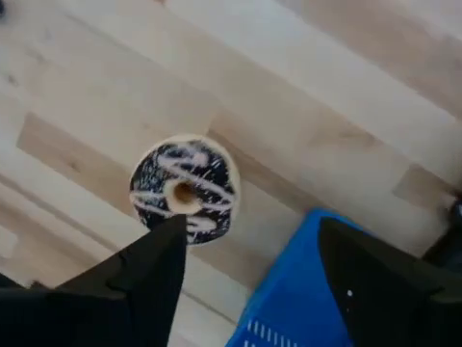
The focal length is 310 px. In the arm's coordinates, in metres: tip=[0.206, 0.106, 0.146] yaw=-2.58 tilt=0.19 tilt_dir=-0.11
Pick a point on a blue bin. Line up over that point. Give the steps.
Blue bin: pixel (302, 299)
Going straight down, the gripper lands at: (266, 152)
Offset right in the image: about 0.039 m
Offset up in the image: about -0.139 m
Image right, in the arm's axes = (cos(yaw), sin(yaw)) = (cos(-2.58), sin(-2.58)) = (-0.846, -0.533)
Image up, in the arm's axes = (-sin(yaw), cos(yaw)) = (0.533, -0.846)
Move = offset right * image right + offset up * image up = 0.039 * (-0.846, -0.533) + (-0.139) * (0.533, -0.846) = (-0.107, 0.097) m
New position = tip + move = (0.206, 0.106) + (-0.107, 0.097) = (0.099, 0.203) m
Length of the move = sqrt((-0.107)^2 + 0.097^2) = 0.144 m
Lined up before the move (within 0.02 m)? 0.144 >= 0.02, so no
